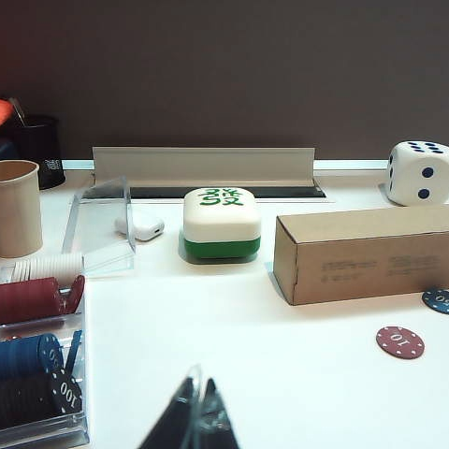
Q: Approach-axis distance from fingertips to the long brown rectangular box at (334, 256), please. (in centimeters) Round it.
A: About 27 cm, forward only.
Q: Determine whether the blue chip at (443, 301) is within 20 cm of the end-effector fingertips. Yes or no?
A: no
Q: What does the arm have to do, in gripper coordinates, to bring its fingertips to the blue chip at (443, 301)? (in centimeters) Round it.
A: The TCP reaches the blue chip at (443, 301) after a tool-frame translation of 20 cm to the right, 19 cm down and 26 cm forward.
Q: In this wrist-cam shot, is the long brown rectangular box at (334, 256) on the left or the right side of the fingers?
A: Right, I think.
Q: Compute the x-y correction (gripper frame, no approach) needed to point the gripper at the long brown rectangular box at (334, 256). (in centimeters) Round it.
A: Move the gripper 9 cm to the right and 14 cm down.
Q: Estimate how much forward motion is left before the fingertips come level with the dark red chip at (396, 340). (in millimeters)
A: 206 mm ahead.
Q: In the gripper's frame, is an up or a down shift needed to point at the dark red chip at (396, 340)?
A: In the gripper's frame, pointing straight at the dark red chip at (396, 340) requires the gripper to move down.
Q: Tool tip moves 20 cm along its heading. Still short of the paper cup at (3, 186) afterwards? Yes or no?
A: yes
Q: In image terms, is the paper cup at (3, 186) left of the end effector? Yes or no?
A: yes
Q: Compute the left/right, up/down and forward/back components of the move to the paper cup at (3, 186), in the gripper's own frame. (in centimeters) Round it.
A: Using the gripper's own axes, the move from the fingertips to the paper cup at (3, 186) is 24 cm to the left, 10 cm down and 34 cm forward.
